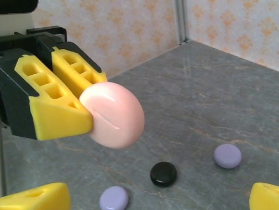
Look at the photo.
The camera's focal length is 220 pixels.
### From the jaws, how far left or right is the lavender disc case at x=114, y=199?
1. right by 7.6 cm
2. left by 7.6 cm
2

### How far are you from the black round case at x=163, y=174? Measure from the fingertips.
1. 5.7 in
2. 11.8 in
2

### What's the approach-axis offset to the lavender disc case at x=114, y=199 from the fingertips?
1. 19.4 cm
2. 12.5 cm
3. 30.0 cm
1

